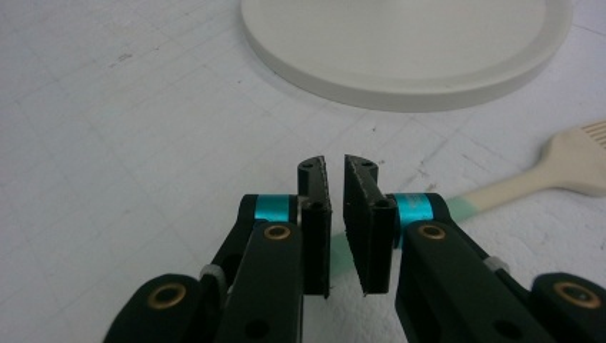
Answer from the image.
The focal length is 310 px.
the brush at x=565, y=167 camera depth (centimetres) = 13.3
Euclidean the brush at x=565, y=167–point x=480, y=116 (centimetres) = 4.2
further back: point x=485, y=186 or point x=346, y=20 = point x=346, y=20
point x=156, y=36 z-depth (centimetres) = 20.8
